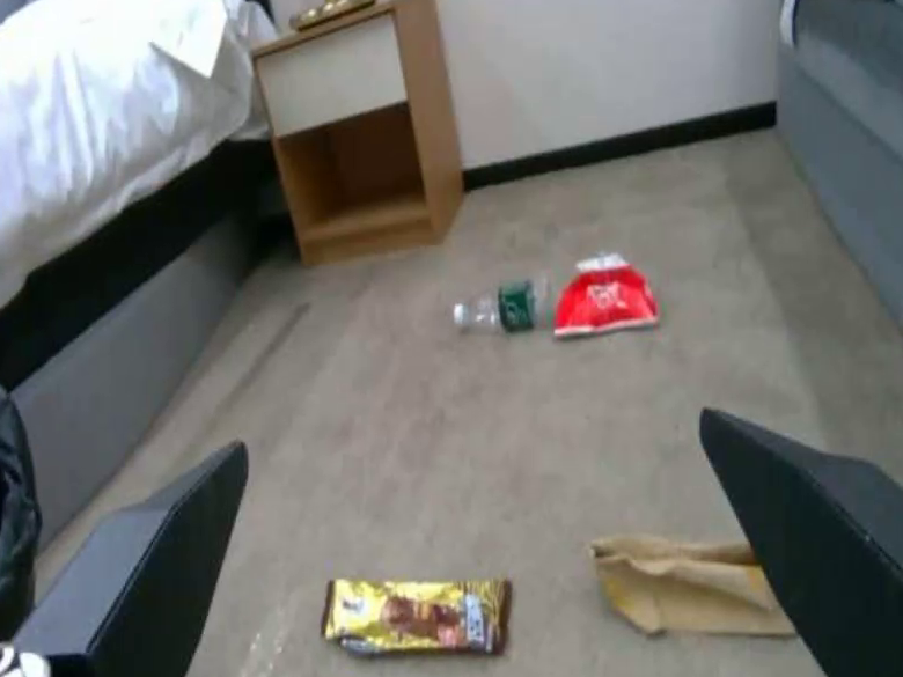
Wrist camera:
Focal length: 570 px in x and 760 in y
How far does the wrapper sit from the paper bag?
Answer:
about 26.4 cm
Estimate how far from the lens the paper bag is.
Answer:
about 51.6 cm
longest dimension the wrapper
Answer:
about 20.3 cm
